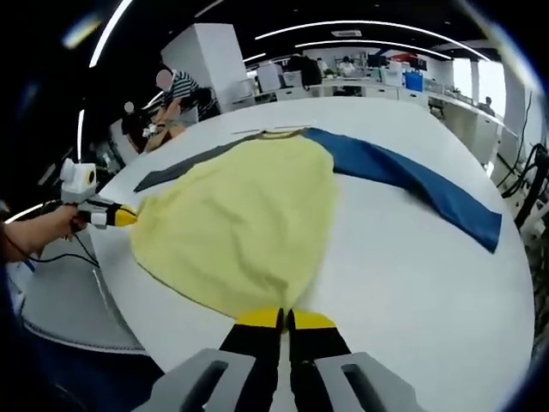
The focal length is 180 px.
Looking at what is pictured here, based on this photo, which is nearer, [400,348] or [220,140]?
[400,348]

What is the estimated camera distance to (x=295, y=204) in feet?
0.65

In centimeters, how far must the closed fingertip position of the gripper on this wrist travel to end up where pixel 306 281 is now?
1.6

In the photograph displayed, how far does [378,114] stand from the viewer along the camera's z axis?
17.53 inches

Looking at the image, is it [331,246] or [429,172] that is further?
[429,172]

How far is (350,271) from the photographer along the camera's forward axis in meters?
0.14

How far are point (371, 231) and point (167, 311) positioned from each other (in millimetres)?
224

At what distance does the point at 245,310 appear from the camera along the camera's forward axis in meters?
0.13

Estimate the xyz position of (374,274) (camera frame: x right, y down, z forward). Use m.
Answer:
(0.075, 0.042, 0.129)

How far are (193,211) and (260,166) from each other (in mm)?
125

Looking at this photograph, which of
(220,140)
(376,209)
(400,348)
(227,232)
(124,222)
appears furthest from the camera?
(220,140)

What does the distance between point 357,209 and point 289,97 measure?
244.4cm

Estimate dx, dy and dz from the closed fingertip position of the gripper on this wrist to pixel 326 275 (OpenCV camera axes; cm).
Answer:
(2.5, -1.2, 1.3)

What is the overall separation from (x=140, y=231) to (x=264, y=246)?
9.92 inches

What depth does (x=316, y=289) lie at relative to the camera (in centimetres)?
13.5

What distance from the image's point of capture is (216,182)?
11.13 inches

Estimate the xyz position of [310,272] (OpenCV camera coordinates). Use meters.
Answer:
(0.024, 0.041, 0.143)

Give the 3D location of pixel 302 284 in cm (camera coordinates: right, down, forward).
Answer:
(1.6, 4.8, 13.5)

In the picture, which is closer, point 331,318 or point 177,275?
point 331,318

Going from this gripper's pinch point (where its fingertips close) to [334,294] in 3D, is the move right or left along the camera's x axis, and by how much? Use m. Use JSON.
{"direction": "right", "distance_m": 0.030}

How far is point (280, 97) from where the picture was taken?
6.645 ft

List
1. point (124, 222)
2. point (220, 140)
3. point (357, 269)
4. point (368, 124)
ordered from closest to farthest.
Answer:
point (357, 269), point (124, 222), point (368, 124), point (220, 140)

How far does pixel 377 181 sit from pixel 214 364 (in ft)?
0.79

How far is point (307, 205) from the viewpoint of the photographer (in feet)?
0.64

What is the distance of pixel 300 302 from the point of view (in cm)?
13.0

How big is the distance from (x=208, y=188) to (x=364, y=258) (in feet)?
0.81

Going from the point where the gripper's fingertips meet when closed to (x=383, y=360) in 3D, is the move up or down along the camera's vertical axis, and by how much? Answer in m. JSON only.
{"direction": "down", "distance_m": 0.041}
